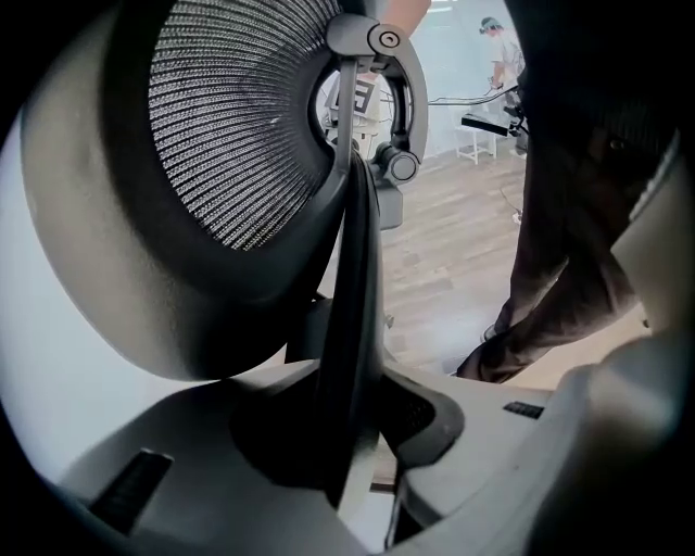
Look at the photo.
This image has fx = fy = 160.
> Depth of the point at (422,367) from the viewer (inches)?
33.9 in
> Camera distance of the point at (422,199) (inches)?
62.1 in
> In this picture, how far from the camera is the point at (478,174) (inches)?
54.8 in
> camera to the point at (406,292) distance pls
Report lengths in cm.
115.6 cm
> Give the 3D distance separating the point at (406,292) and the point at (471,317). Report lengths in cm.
47.0 cm
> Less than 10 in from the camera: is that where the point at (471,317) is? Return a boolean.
false
